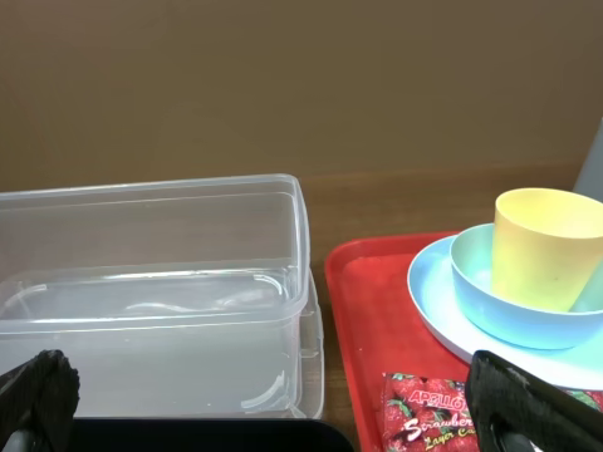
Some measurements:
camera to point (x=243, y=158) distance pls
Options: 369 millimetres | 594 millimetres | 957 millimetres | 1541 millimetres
594 millimetres
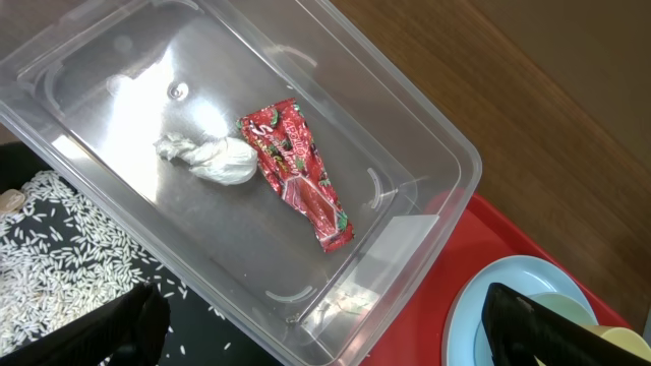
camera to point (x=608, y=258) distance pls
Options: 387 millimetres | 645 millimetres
387 millimetres
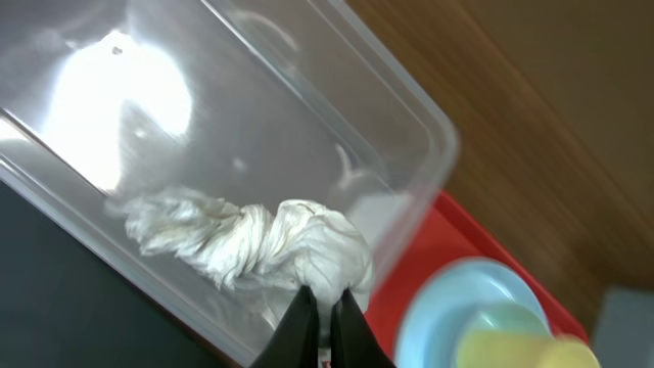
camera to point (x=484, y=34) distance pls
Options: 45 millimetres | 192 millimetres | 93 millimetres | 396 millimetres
396 millimetres
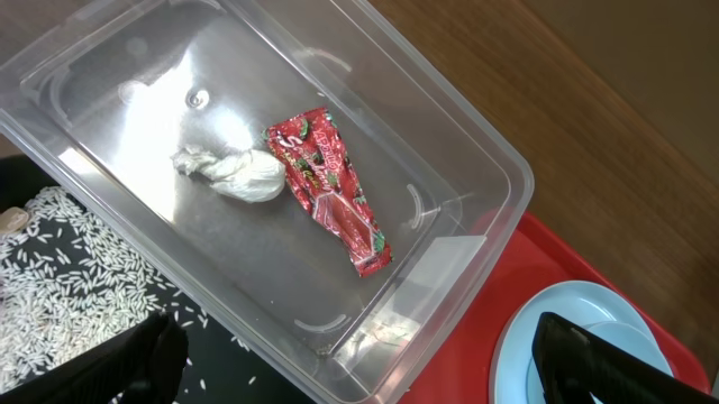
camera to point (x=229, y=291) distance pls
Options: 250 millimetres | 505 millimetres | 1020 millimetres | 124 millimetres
250 millimetres
